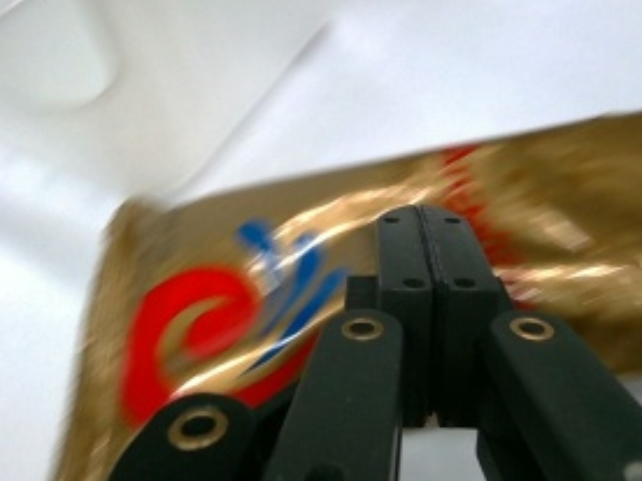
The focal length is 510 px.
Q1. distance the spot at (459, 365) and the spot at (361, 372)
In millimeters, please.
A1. They're about 24 millimeters apart.

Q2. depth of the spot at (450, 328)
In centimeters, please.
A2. Close to 7.9 centimeters.

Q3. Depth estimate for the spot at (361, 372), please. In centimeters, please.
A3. Estimated at 6.5 centimeters.

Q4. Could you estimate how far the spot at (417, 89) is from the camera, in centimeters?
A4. Roughly 19.7 centimeters from the viewpoint.

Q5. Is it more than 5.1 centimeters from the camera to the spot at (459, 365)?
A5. yes

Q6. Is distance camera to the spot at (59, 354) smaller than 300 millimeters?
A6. yes

